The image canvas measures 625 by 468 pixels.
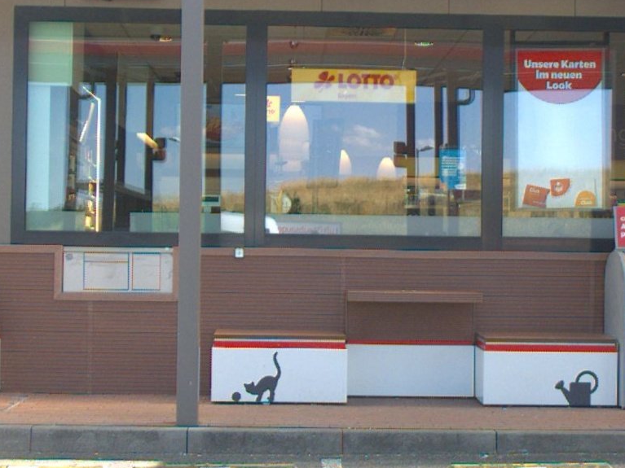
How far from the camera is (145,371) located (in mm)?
10165

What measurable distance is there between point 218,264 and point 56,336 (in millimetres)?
1355

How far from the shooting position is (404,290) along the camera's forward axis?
9.79 meters

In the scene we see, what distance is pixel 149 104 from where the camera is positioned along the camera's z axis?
14516 millimetres

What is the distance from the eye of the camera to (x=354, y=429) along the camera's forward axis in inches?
335

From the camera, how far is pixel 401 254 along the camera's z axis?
10.2 meters

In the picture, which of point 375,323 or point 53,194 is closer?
point 375,323

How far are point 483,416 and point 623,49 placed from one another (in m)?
5.07

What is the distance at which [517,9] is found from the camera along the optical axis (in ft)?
33.8

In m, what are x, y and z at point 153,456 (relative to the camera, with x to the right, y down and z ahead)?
(-1.00, 1.33, 8.31)

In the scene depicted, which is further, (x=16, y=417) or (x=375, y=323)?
(x=375, y=323)

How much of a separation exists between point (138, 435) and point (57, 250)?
7.25 feet

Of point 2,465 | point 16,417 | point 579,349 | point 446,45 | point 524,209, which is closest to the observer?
point 2,465

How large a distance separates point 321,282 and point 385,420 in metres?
1.59

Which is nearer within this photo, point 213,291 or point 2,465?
point 2,465

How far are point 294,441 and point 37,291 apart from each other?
8.99 feet

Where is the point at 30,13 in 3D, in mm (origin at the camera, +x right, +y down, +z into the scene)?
(-2178, -1624, 10162)

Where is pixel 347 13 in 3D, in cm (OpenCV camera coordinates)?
(27, -165, 1026)

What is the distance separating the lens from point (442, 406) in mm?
9577

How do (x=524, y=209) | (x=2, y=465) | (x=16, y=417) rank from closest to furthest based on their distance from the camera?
(x=2, y=465) < (x=16, y=417) < (x=524, y=209)

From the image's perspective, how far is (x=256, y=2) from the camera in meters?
10.2

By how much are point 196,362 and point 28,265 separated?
1.49 metres

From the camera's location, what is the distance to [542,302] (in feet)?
33.5
